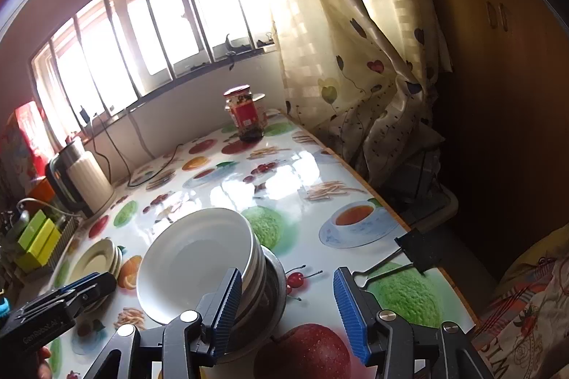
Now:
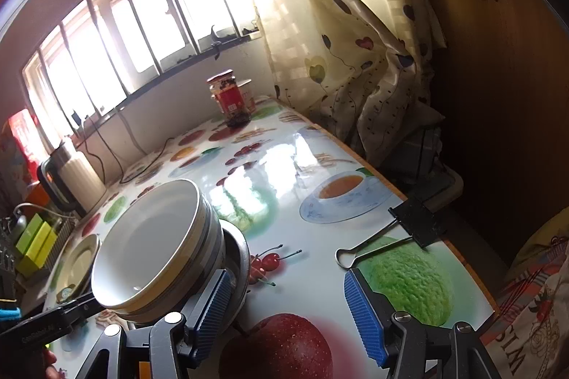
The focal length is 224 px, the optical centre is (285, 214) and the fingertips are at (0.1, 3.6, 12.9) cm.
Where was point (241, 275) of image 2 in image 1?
[280, 293]
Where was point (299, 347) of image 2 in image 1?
[324, 350]
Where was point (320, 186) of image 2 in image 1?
[336, 213]
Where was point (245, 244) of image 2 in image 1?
[281, 267]
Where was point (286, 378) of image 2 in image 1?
[313, 375]
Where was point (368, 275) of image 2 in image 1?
[377, 293]
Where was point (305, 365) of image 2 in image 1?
[329, 365]
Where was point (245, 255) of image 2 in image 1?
[282, 277]
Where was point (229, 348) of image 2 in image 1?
[262, 353]
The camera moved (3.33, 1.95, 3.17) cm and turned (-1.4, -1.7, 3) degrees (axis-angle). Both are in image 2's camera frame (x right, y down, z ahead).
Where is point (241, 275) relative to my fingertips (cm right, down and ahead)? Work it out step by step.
Same point in image 1: (280, 293)
Lens distortion: small
Without the rotation = (280, 293) rotated by (1.4, 1.7, -3) degrees = (291, 287)
Shift in x = 291 - 241 = 50 px
Pixels from centre = 291 - 285 = 6 px
Depth = (focal length * move right - pixels from centre * move ahead) / shift = (224 * 3.33 - 6 * 3.17) / 50 = (745.92 - 19.02) / 50 = 726.9 / 50 = 14.5 cm
Right of the camera ~ -3.0 cm
Down from the camera ~ 4.1 cm
From the fingertips = (right, down, depth) - fingertips = (-3.0, 4.1, 14.5) - (0.1, 3.6, 12.9) = (-3.1, 0.5, 1.6) cm
Would the fingertips close on that exact spot? maybe
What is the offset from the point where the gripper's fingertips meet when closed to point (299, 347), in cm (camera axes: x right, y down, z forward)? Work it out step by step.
Same point in image 1: (324, 350)
Lens distortion: too large to triangulate
Depth ~ 13.1 cm
Right of the camera ~ 0.9 cm
Down from the camera ~ 8.9 cm
From the fingertips = (right, down, depth) - fingertips = (0.9, 8.9, 13.1) - (0.1, 3.6, 12.9) = (0.8, 5.3, 0.2) cm
Would the fingertips close on that exact spot? no
